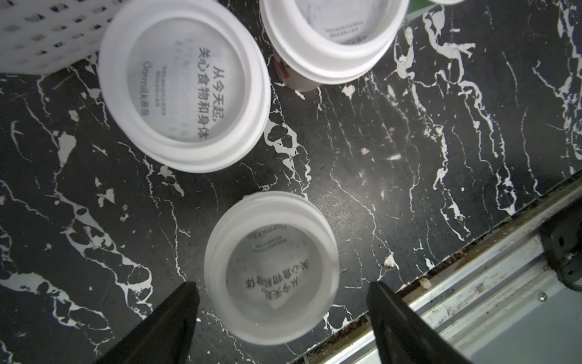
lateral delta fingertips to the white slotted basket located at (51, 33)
For the white slotted basket located at (51, 33): 4.7 in left.
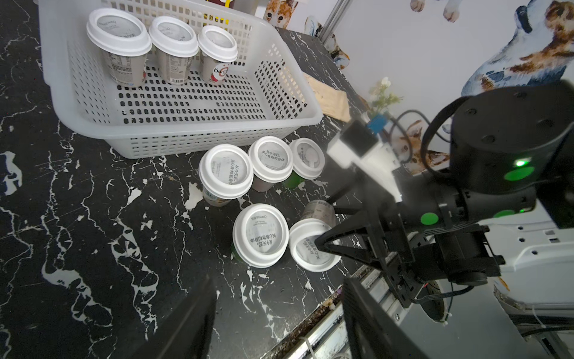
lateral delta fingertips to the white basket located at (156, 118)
For the white basket located at (156, 118): 7.9 in left.
